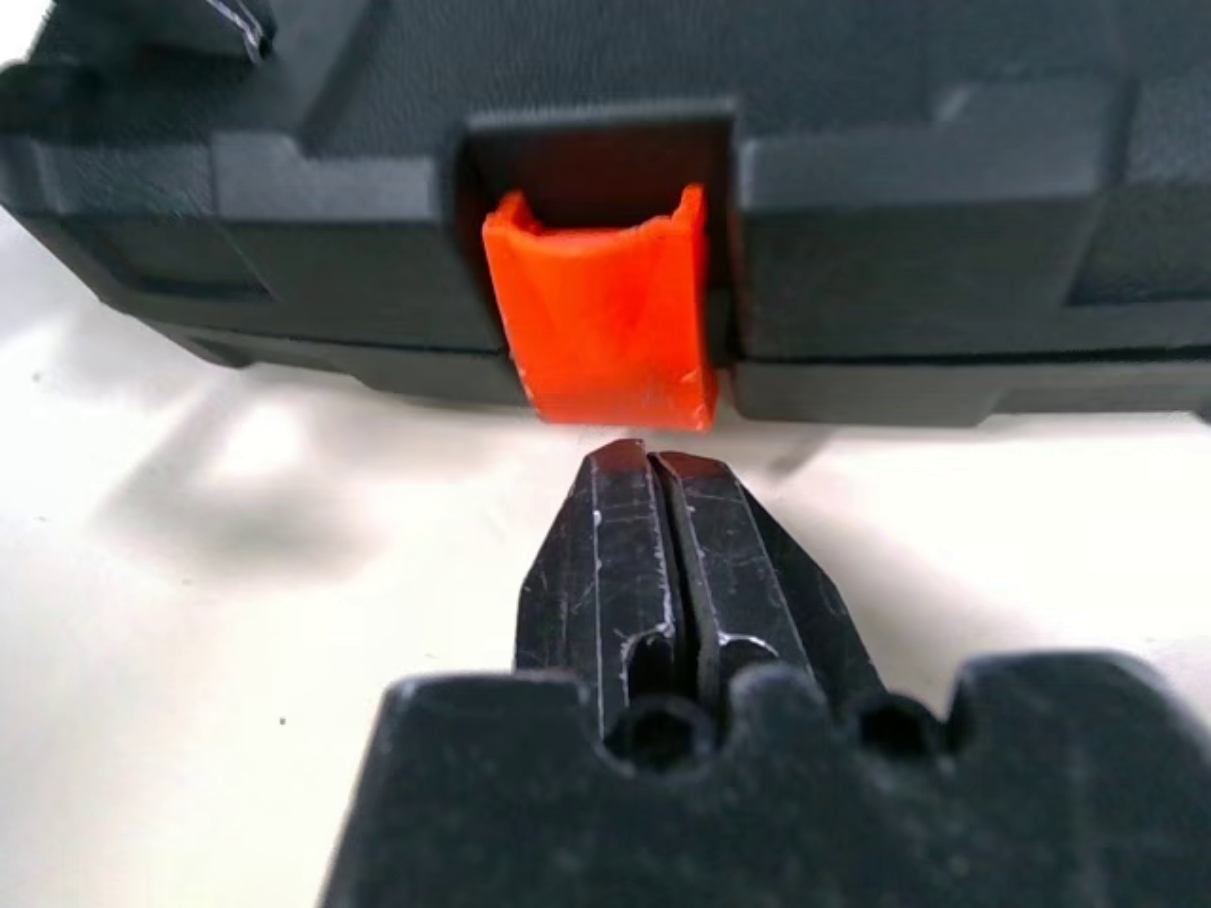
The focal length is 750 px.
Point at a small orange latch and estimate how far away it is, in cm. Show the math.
Location: (598, 303)
Opposite edges: (503, 316), (700, 308)
Size in the image = sqrt((700 - 503)**2 + (316 - 308)**2) = 197 px
Real size ~ 2.7 cm
Depth = focal length * real size / size in the image = 750 * 2.7 / 197 = 10.3 cm
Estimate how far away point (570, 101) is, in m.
0.09
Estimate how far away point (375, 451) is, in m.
0.15
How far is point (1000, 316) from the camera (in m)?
0.09
